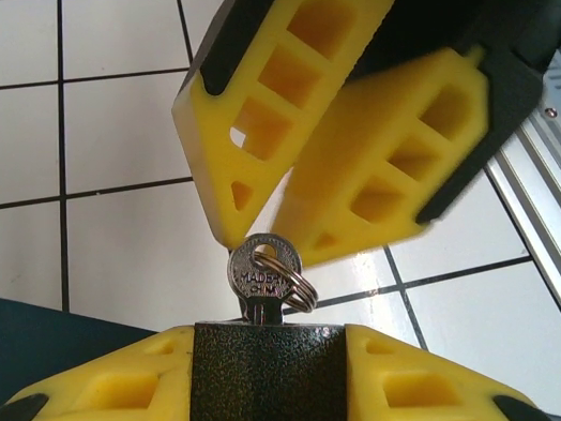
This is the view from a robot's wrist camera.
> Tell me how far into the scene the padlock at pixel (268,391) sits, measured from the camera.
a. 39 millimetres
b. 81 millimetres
b
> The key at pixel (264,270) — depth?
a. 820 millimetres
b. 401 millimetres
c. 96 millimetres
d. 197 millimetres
c
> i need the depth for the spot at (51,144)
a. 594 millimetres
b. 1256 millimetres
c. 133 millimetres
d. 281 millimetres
d
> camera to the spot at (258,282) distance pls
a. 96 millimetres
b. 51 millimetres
a
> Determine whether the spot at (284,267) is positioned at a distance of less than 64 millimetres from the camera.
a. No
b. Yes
a
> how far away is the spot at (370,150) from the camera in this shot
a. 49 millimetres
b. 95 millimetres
b
